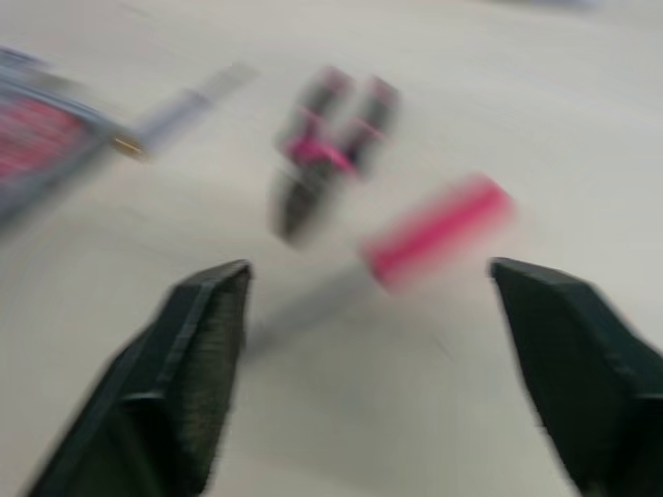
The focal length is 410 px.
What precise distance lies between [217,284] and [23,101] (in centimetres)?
29.7

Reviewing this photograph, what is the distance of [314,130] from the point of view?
0.918 ft

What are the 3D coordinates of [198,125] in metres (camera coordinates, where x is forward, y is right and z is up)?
(0.285, -0.095, 0.086)

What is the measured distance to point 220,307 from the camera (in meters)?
0.077

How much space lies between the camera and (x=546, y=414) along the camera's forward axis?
3.03 inches

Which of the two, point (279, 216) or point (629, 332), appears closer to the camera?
point (629, 332)

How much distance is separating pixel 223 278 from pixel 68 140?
23.4 centimetres

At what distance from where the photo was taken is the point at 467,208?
0.215 metres

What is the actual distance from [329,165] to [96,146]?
148mm

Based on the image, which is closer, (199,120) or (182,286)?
(182,286)

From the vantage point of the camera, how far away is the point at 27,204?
0.726ft

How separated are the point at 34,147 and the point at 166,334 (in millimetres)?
248

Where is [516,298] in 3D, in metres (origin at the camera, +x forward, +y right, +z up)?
(0.091, 0.041, -0.011)

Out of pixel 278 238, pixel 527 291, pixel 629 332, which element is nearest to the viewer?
pixel 629 332

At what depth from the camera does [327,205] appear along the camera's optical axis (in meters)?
0.236

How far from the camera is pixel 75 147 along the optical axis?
0.253 meters

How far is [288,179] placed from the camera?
253 millimetres

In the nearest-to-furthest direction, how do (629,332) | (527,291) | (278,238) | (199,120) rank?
1. (629,332)
2. (527,291)
3. (278,238)
4. (199,120)

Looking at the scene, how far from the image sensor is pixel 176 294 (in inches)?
2.87

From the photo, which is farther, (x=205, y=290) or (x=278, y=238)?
(x=278, y=238)

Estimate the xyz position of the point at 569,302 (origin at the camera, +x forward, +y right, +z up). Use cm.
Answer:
(7.0, 4.1, -1.0)

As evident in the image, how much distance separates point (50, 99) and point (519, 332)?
33.0 centimetres
